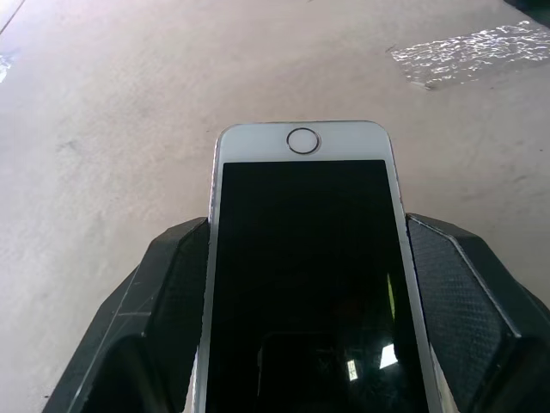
Prompt: The spot at (25, 374) further away than the spot at (444, 244)?
Response: yes

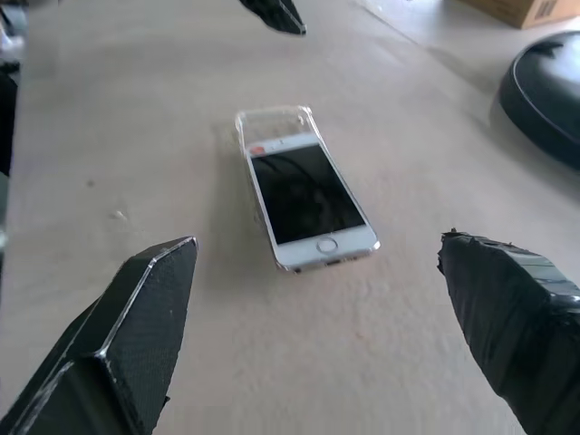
Prompt: The spot at (285, 216) further away than the spot at (432, 26)?
Response: no

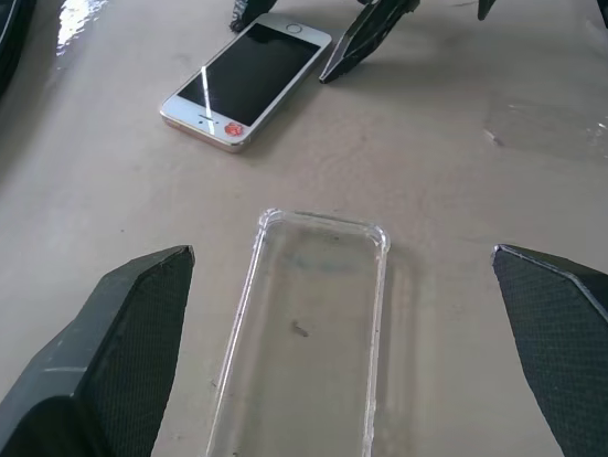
Prompt: The spot at (384, 330) further away than the spot at (190, 54)?
Response: no

